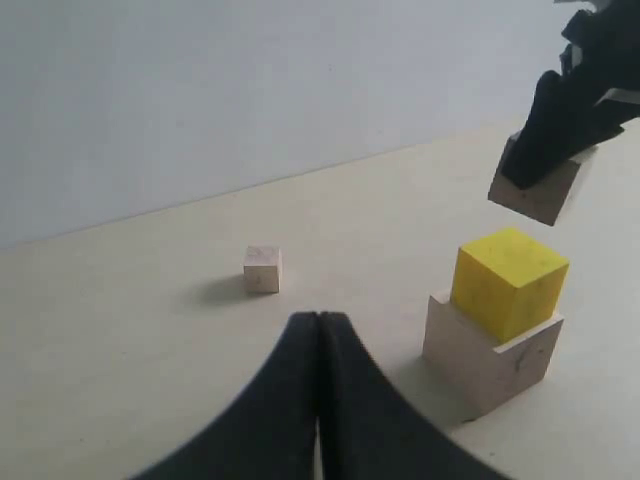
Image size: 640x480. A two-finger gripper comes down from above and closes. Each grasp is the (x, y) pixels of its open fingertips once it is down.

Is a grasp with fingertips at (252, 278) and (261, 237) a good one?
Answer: No

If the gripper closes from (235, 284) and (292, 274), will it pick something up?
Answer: Yes

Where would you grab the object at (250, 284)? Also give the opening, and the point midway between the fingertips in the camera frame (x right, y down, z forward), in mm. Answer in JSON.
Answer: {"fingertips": [[238, 276], [291, 276]], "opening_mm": 62, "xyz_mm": [-63, 69, 582]}

